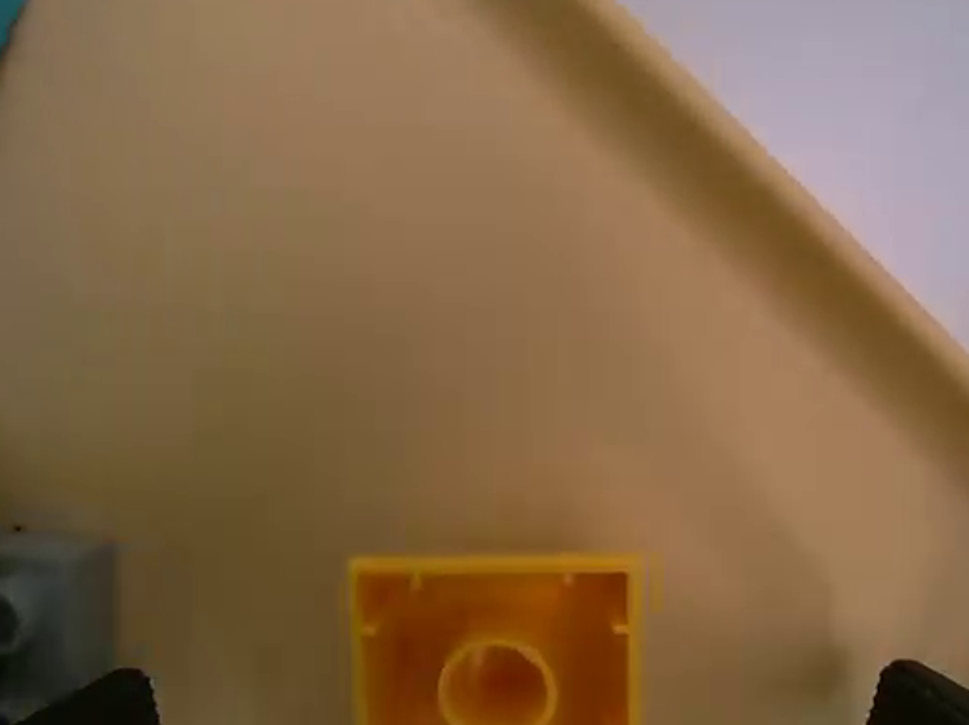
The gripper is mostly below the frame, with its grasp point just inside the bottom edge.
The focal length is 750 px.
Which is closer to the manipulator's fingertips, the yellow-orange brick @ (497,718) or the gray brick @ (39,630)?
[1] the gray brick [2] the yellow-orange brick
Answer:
[2] the yellow-orange brick
